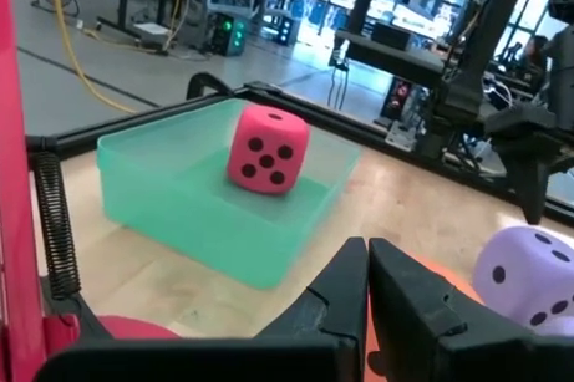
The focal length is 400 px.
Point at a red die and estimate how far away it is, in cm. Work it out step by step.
Position in the image: (272, 132)
Edges: (257, 192), (278, 110)
Span in pixels = sqrt((278 - 257)^2 + (192 - 110)^2) = 85 px
Real span ≈ 9.8 cm
Depth = focal length * real span / span in pixels = 400 * 9.8 / 85 = 46.1 cm
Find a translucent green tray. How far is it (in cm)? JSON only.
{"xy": [235, 228], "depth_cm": 31.0}
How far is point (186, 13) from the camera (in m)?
4.073
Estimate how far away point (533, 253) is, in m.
0.370
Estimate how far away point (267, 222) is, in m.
0.300
